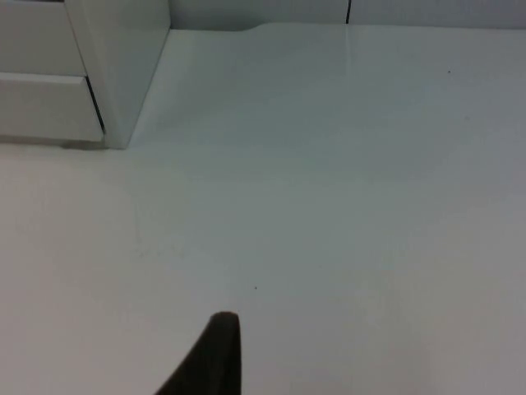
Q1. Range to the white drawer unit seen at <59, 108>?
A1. 49.8 centimetres

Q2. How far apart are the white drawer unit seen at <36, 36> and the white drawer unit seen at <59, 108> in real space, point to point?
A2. 7.8 centimetres

